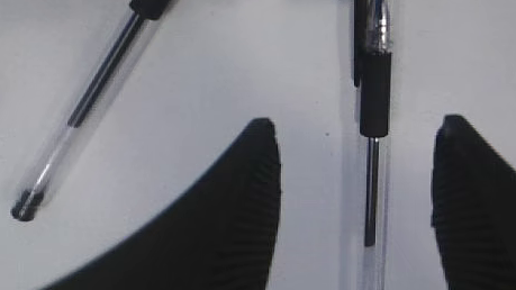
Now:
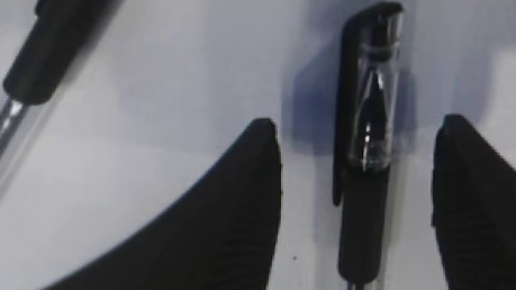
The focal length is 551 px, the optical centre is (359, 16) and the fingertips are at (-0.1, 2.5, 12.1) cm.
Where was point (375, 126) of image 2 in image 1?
[382, 21]
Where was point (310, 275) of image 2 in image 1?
[339, 147]
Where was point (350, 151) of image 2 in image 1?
[365, 42]
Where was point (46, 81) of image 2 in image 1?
[161, 2]
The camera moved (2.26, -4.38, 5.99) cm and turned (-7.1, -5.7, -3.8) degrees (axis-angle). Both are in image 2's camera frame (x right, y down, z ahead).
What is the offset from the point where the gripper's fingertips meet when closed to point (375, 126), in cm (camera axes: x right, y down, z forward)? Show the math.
In image 1: (382, 21)
Lens distortion: small
Corrected for the turn = (382, 21) rotated by (7.1, 5.7, 3.8) degrees = (440, -44)
Disparity in y = -44 − 126 = -170 px
Pixels from centre = -44 − 16 = -60 px
Depth = (focal length × move down − pixels from centre × move ahead) ÷ disparity = (551 × (-4.38) − (-60) × 5.99) ÷ (-170) = (-2413.38 − (-359.4)) ÷ (-170) = -2053.98 ÷ (-170) = 12.1 cm
Right of the camera = (x − centre x) × depth ÷ focal length = (375 − 359) × 12.1 ÷ 551 = 0.4 cm
Down from the camera = (y − centre y) × depth ÷ focal length = (126 − 16) × 12.1 ÷ 551 = 2.4 cm
Offset = (right, down, depth) − fingertips = (0.4, 2.4, 12.1) − (-0.1, 2.5, 12.1) = (0.5, -0.1, 0.0) cm
Between the fingers? yes
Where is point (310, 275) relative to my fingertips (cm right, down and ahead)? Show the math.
In image 1: (339, 147)
Lens distortion: small
Corrected for the turn = (339, 147) rotated by (7.1, 5.7, 3.8) degrees = (388, 77)
Disparity in y = 77 − 275 = -198 px
Pixels from centre = 77 − 16 = 61 px
Depth = (focal length × move down − pixels from centre × move ahead) ÷ disparity = (551 × (-4.38) − 61 × 5.99) ÷ (-198) = (-2413.38 − 365.39) ÷ (-198) = -2778.77 ÷ (-198) = 14.0 cm
Right of the camera = (x − centre x) × depth ÷ focal length = (310 − 359) × 14.0 ÷ 551 = -1.2 cm
Down from the camera = (y − centre y) × depth ÷ focal length = (275 − 16) × 14.0 ÷ 551 = 6.6 cm
Offset = (right, down, depth) − fingertips = (-1.2, 6.6, 14.0) − (-0.1, 2.5, 12.1) = (-1.1, 4.1, 1.9) cm
Between the fingers? no
